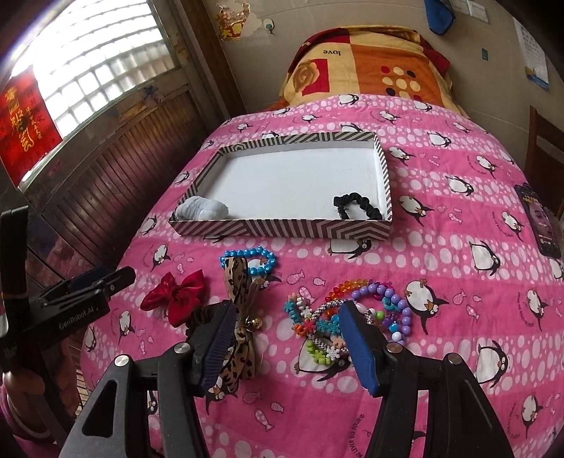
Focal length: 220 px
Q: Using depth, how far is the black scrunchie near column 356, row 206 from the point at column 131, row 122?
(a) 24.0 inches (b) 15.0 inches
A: a
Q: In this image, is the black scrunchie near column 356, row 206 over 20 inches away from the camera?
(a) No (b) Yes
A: a
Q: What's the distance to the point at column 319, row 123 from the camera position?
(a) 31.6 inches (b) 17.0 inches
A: b
